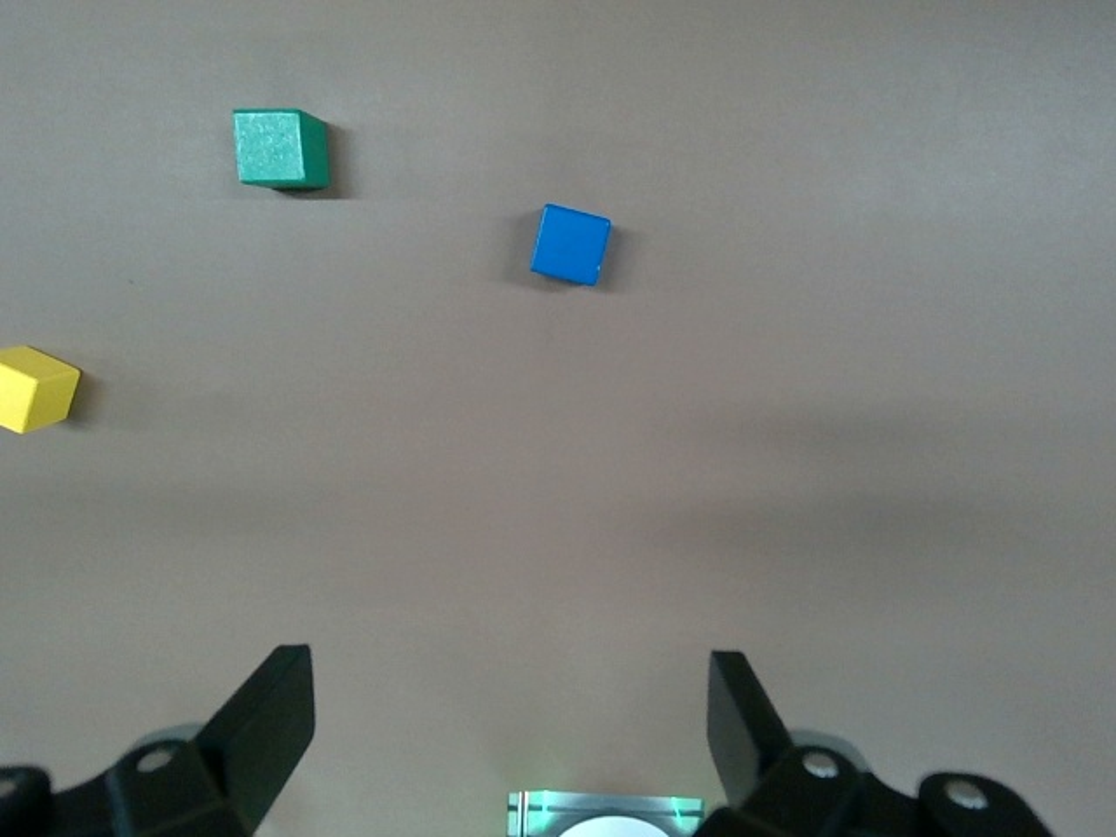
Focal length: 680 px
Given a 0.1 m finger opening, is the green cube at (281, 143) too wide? no
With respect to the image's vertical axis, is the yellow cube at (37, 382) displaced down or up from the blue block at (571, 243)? down
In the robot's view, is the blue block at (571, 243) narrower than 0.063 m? yes
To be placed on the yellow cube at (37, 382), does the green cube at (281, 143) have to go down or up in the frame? down
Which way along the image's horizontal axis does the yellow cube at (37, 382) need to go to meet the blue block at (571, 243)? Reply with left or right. right
